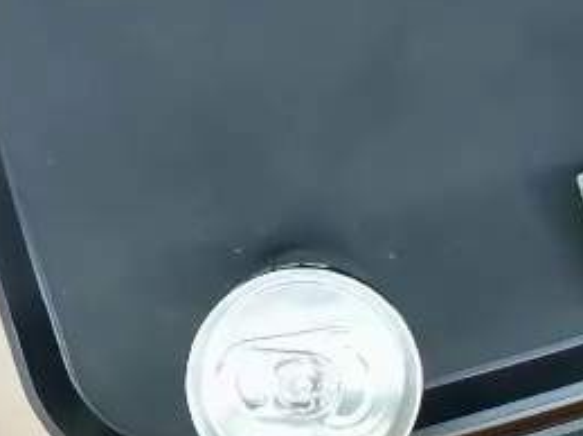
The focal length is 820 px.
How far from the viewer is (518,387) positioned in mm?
290

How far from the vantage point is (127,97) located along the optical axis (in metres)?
0.29

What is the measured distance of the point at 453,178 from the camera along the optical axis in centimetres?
28.7

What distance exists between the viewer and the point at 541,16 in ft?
0.93

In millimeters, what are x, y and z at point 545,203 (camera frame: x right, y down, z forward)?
(92, -7, 287)

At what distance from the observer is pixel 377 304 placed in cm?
17.6

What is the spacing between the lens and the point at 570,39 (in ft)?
0.93

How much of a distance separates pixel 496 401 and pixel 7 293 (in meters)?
0.18

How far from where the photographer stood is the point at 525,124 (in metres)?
0.29

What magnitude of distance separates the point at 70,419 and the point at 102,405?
13mm

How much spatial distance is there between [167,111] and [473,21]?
0.374 feet

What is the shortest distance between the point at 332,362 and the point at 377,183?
0.399 ft

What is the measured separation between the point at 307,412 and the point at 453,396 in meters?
0.13

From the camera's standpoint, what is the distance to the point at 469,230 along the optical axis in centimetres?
28.8

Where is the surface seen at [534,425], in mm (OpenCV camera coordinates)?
(92, 77, 291)

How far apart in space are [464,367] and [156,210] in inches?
4.93

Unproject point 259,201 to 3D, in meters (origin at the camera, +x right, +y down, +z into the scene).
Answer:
(-0.011, -0.006, 0.288)

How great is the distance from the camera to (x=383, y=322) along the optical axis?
0.576ft
